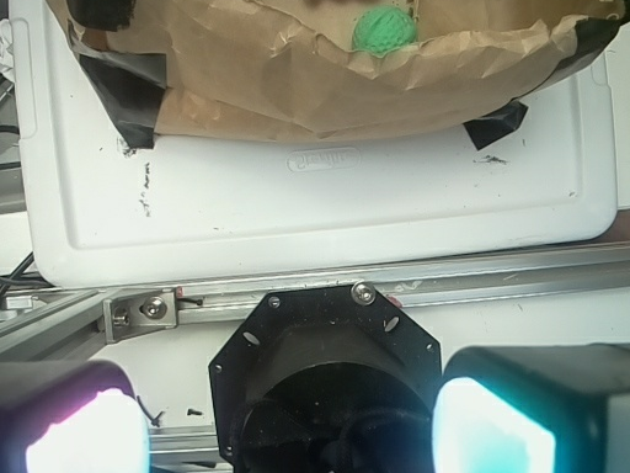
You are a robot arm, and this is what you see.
what depth is the green ball seen at (383, 32) at
In mm, please. Return JSON.
Answer: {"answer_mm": 248}
How much distance separates the camera from the white tray seen at (334, 207)? In mm, please. Return JSON.
Answer: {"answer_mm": 283}
For this image, determine the depth of the aluminium rail seen at (492, 276). In mm, please. Return JSON.
Answer: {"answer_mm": 290}
Measure how far the aluminium rail seen at (492, 276) and the white tray seen at (334, 207) are from each other. In mm, please. Return JSON.
Answer: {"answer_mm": 120}
How far away from the viewer does pixel (533, 323) sit? In mm, please. Return JSON.
Answer: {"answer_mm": 293}
